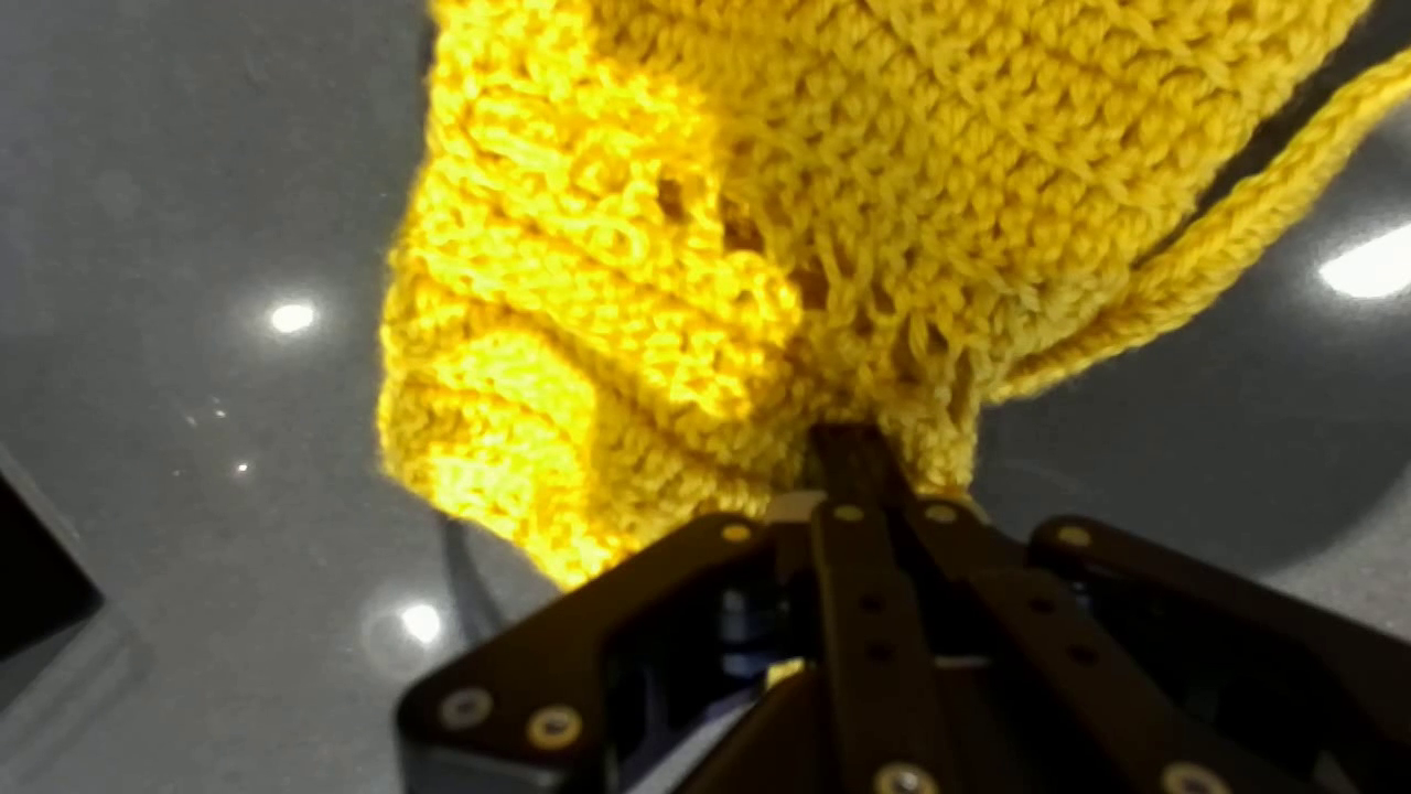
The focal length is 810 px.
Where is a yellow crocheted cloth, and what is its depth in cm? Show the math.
Location: (790, 213)
Opposite edges: (389, 292), (1217, 292)
Span in pixels = 1217 - 389 = 828 px
Actual span: about 17.0 cm
Distance from the camera = focal length * actual span / span in pixels = 810 * 17.0 / 828 = 16.6 cm
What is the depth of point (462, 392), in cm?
17.7
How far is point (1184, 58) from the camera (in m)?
0.140
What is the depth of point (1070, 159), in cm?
14.6
